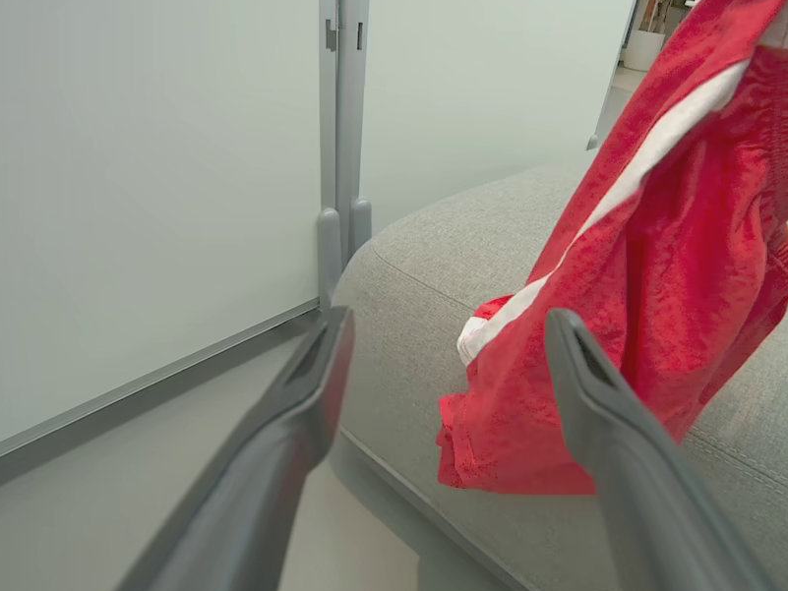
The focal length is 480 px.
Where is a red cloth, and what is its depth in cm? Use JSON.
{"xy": [673, 262], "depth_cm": 22.8}
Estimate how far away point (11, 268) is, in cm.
45.6
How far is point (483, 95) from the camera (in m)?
0.942
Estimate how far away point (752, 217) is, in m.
0.212
